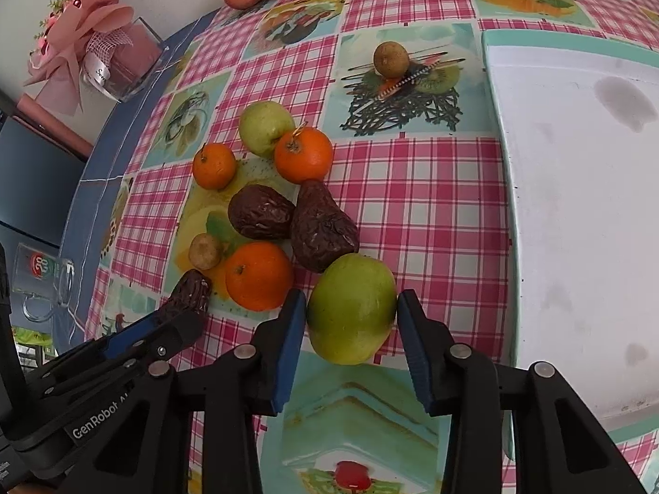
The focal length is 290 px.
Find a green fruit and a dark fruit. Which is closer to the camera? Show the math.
Green fruit: at (353, 300), depth ≈ 10.7 cm
Dark fruit: at (322, 234), depth ≈ 13.3 cm
Compare the depths: 10.7 < 13.3
Closer: green fruit
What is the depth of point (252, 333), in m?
0.157
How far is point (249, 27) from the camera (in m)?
0.289
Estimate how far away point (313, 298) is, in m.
0.116
